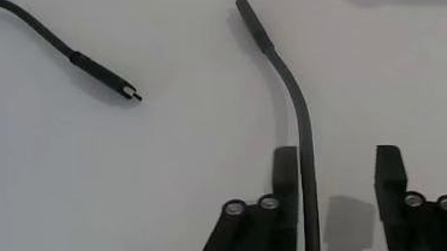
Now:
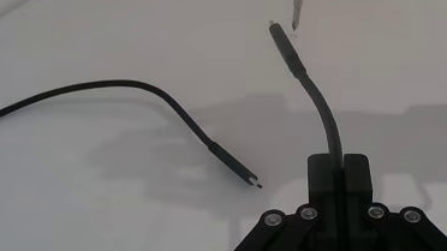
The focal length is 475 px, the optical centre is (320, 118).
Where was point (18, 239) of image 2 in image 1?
out of view
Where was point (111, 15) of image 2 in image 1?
out of view
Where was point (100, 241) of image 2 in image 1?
out of view
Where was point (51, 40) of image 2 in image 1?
out of view
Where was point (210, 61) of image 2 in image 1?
out of view
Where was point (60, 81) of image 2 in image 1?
out of view
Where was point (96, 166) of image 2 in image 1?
out of view
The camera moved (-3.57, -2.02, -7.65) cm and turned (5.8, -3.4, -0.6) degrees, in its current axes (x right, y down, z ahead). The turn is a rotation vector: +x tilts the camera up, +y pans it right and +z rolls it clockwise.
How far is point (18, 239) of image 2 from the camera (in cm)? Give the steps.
Match in image 1: out of view, so can't triangulate
Depth ≈ 27.2 cm
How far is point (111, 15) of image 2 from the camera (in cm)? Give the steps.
Match in image 1: out of view, so can't triangulate
Depth ≈ 44.3 cm
